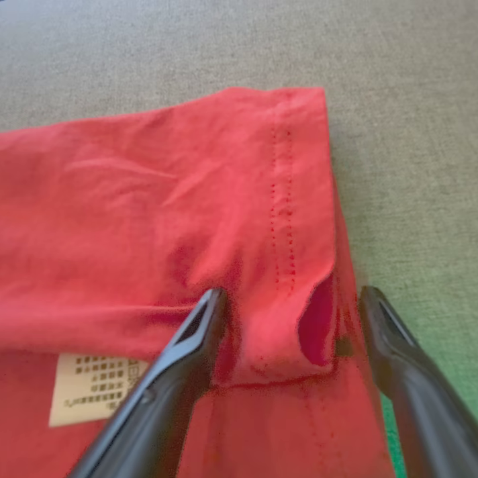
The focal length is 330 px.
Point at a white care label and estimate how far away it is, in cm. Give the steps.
Pixel: (94, 389)
Opposite edges: (95, 420), (100, 356)
Size in the image = √((100 - 95)² + (420 - 356)²) = 64 px
Real size ≈ 1.9 cm
Depth = focal length × real size / size in the image = 330 × 1.9 / 64 = 9.8 cm
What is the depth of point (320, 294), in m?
0.100
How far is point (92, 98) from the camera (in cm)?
15.9
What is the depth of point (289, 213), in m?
0.110
